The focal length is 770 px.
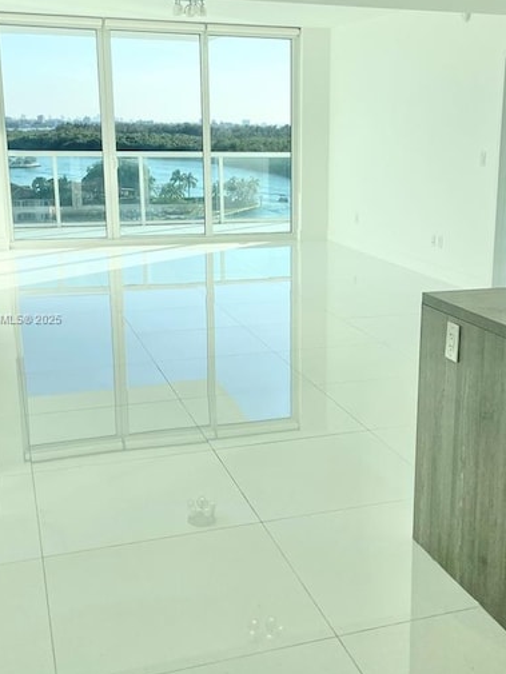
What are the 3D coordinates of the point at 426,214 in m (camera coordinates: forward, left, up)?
(7.85, -1.79, 1.27)

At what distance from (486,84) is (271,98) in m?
4.08

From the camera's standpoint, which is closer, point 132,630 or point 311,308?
point 132,630

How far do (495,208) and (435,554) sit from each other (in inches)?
182

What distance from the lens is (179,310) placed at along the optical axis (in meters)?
6.44

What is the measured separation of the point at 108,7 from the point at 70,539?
6.89m

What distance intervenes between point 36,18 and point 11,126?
1313 mm

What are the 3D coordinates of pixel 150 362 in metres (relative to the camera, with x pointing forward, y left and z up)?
(5.05, 0.65, -0.16)

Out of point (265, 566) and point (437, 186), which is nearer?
point (265, 566)

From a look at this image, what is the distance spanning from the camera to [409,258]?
830 cm

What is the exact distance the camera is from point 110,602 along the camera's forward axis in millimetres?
2448

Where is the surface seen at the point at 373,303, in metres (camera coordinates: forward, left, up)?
(6.61, -1.04, 0.29)

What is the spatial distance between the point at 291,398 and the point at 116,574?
1.85 metres

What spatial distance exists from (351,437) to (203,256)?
577 centimetres

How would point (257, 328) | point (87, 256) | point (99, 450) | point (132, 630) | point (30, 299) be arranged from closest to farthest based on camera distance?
point (132, 630) < point (99, 450) < point (257, 328) < point (30, 299) < point (87, 256)

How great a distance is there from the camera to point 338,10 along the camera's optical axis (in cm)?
778

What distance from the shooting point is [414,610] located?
236 centimetres

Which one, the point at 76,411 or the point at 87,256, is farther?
the point at 87,256

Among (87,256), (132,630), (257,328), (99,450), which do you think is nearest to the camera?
(132,630)

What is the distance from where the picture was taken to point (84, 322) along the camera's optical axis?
606 centimetres

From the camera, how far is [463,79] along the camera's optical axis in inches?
276

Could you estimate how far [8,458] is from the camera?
3603 millimetres

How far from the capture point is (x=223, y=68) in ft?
32.8
